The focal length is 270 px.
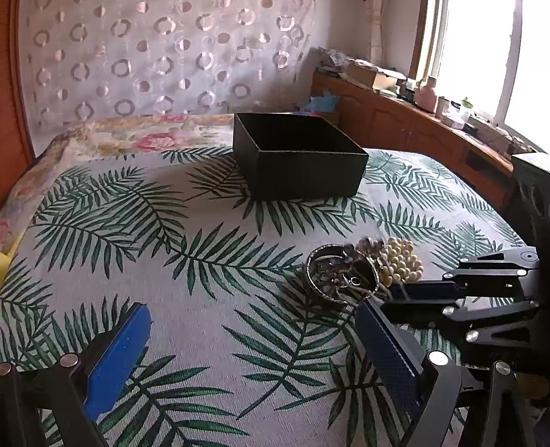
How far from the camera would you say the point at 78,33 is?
1.132m

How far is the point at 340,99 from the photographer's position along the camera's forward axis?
1.886 metres

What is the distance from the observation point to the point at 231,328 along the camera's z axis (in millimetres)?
160

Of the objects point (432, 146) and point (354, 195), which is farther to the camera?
point (432, 146)

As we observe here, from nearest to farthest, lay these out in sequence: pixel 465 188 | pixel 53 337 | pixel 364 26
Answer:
1. pixel 53 337
2. pixel 465 188
3. pixel 364 26

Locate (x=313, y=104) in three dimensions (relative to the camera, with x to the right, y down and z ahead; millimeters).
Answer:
(300, -877, 1826)

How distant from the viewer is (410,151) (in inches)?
56.52

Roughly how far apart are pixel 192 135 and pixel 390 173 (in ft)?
3.258

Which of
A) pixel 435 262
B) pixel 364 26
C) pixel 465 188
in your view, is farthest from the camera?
pixel 364 26

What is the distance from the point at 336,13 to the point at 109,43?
6.161 feet

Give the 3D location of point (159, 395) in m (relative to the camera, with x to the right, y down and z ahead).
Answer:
(-0.063, 0.097, 0.116)

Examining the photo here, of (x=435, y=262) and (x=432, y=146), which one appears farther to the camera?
(x=432, y=146)

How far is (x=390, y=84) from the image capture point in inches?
63.44

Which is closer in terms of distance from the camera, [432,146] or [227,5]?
[432,146]

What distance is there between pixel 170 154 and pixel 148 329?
0.289m

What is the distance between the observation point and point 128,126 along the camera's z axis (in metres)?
1.135

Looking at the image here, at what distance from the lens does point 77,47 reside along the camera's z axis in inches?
47.02

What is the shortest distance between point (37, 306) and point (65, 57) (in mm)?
2115

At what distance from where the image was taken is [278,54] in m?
1.875

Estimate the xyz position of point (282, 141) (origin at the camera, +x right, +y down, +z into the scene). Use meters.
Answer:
(0.011, -0.114, 0.359)

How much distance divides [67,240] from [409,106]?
5.832 ft

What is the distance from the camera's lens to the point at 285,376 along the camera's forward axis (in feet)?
0.459

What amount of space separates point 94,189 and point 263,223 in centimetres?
20.1
